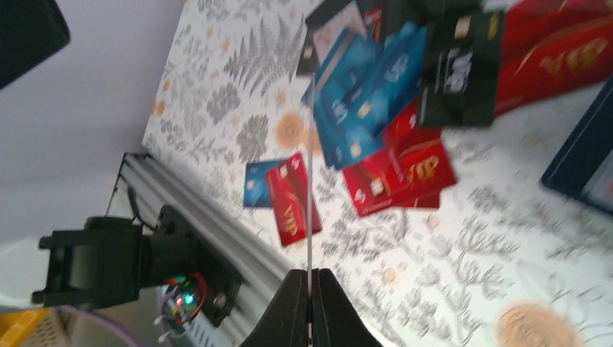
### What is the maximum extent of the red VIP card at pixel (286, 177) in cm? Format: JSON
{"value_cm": 8.3}

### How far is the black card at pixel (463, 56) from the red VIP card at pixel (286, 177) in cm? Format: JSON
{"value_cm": 19.1}

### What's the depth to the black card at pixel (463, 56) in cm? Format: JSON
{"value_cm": 22.6}

